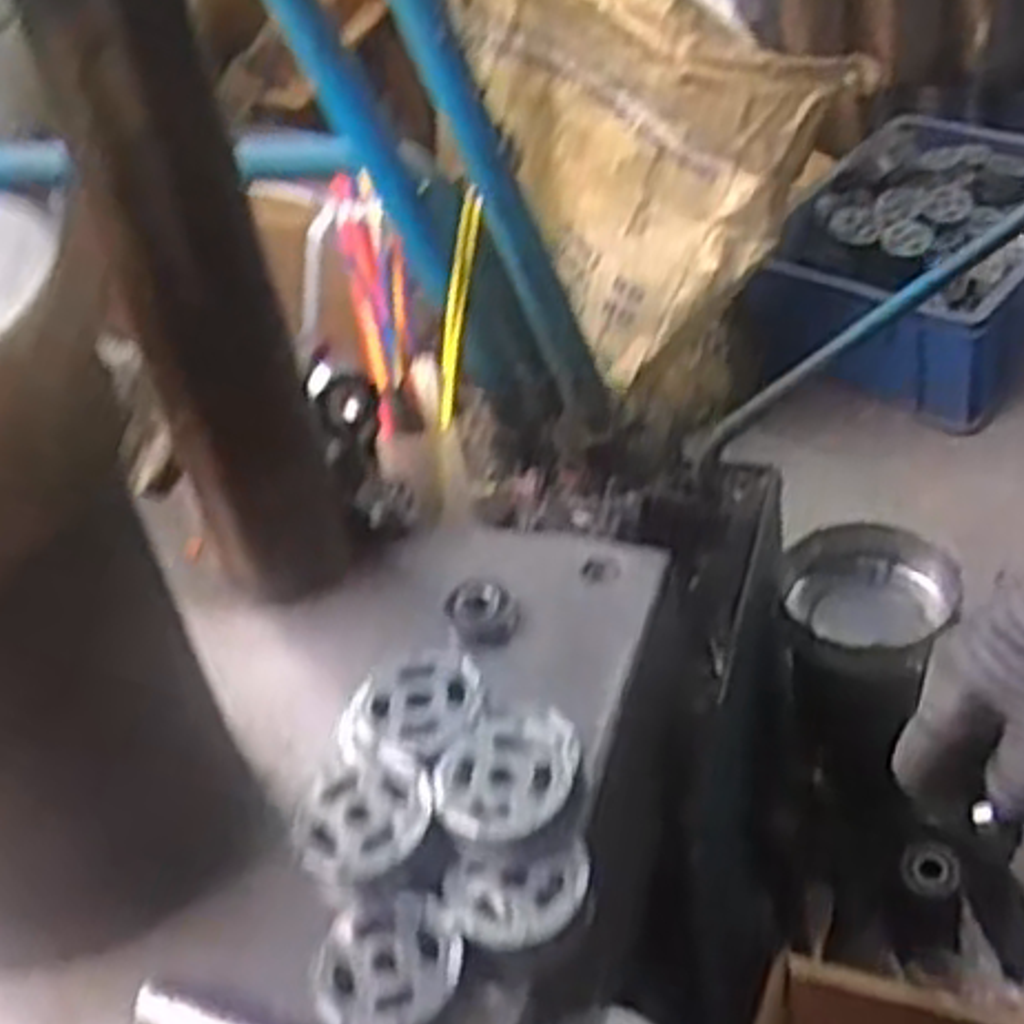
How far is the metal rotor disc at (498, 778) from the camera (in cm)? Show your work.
Edges: (431, 777), (580, 777)
Physical span ≈ 5.6 cm
Span in the image = 580 - 431 = 149 px
Focal length ≈ 1340 px
Distance from the camera = focal length * physical span / span in the image = 1340 * 5.6 / 149 = 50.4 cm
